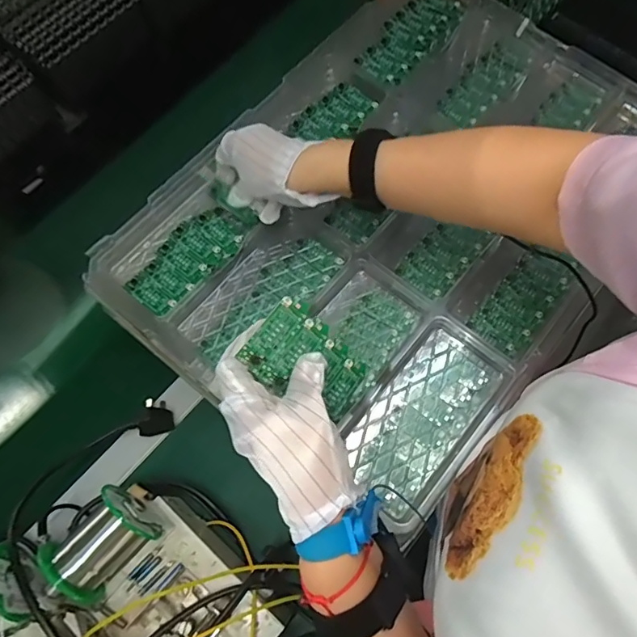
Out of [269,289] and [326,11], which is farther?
[326,11]

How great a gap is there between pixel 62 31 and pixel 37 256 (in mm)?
318

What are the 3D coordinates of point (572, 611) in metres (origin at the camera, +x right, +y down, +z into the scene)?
(0.105, 0.121, 0.181)

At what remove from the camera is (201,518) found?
1.741 feet

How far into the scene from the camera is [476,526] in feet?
0.808

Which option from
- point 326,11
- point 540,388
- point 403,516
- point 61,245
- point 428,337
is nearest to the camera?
point 540,388

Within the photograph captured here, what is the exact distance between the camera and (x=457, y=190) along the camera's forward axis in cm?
35.9

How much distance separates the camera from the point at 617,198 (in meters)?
0.265

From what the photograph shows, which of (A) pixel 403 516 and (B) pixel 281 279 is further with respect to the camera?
(B) pixel 281 279

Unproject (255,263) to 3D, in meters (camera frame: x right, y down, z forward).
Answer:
(-0.063, -0.055, 0.494)

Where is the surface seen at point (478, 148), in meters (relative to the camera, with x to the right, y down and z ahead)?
(0.118, -0.124, 0.347)

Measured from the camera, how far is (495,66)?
582 mm

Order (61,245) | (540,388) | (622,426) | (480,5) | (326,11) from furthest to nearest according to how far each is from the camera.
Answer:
(326,11) > (61,245) > (480,5) > (540,388) > (622,426)

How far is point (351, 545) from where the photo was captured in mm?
278

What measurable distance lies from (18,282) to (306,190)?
591 millimetres

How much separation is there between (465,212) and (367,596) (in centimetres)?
28.1

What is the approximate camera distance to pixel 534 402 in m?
0.260

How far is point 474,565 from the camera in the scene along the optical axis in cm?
23.1

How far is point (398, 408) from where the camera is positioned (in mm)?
433

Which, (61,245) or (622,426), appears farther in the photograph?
(61,245)

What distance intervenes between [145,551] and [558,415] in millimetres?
420

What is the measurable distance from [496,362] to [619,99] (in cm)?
36.5

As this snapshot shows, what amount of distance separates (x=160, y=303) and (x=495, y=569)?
0.378 m
